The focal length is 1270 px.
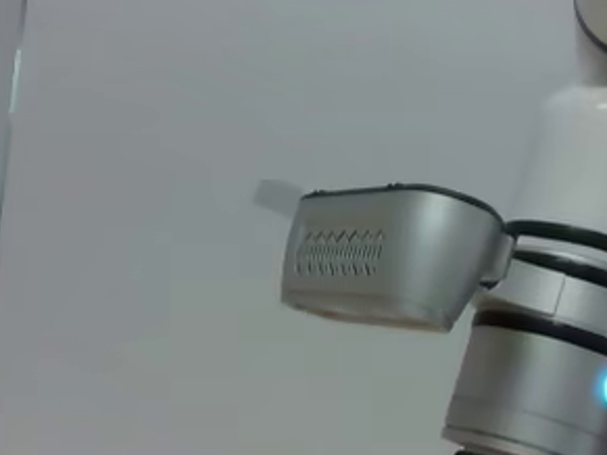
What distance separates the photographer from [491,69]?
2.736 ft

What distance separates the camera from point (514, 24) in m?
0.834

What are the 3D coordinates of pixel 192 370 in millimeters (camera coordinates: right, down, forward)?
(-74, 97, 858)

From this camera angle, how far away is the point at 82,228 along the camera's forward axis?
87.4cm

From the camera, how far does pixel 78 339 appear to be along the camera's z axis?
0.872 meters

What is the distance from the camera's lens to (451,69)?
0.838 metres

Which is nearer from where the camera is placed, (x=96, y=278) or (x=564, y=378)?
(x=564, y=378)

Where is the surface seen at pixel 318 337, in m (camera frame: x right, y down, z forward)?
(0.010, 0.073, 0.844)

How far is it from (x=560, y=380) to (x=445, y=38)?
15.06 inches

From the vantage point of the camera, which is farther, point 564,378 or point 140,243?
point 140,243

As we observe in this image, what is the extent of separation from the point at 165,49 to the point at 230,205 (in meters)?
0.117

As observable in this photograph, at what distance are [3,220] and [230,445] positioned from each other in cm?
22.6

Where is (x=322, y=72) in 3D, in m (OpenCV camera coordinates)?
(0.012, -0.102, 0.851)

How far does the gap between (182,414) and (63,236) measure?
0.149 m

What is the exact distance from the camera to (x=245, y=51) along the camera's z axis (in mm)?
860

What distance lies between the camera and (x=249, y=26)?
33.88 inches

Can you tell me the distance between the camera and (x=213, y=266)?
0.857 meters

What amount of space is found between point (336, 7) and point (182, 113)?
124 millimetres

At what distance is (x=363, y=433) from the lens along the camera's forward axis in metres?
0.837

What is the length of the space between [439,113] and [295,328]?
0.167 meters
